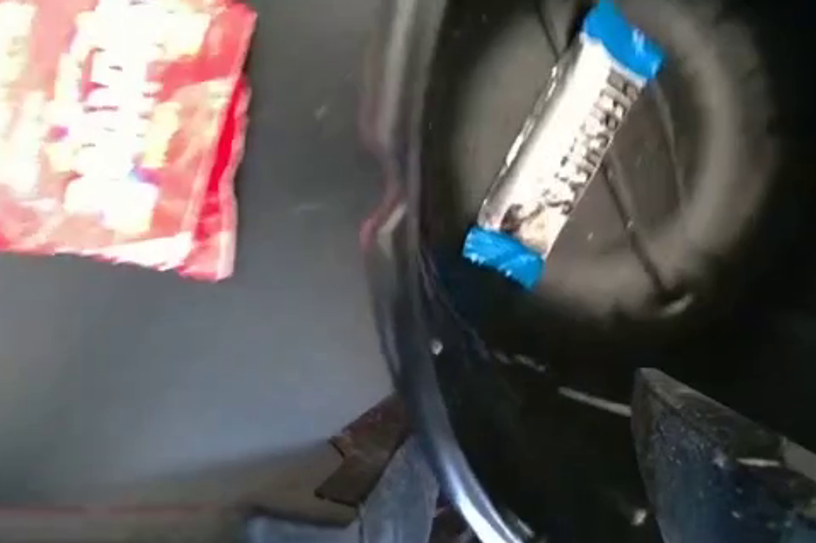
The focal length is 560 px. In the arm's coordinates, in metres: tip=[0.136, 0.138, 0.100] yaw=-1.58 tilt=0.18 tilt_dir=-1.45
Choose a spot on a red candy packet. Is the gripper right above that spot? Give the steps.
Red candy packet: pixel (103, 186)
Going straight down, the gripper lands at: (474, 275)
Error right in the image ≈ -0.108 m
Error up in the image ≈ 0.033 m
Image right, in the arm's axes = (cos(yaw), sin(yaw)) = (cos(-1.58), sin(-1.58)) = (-0.009, -1.000)
Image up, in the arm's axes = (-sin(yaw), cos(yaw)) = (1.000, -0.009)
Move = error right * image right + error up * image up = -0.108 * (-0.009, -1.000) + 0.033 * (1.000, -0.009) = (0.034, 0.108) m
Target = tip + move = (0.136, 0.138) + (0.034, 0.108) = (0.170, 0.246) m
Distance to move = sqrt(0.034^2 + 0.108^2) = 0.113 m
Lined up (within 0.02 m)? 0.113 >= 0.02, so no
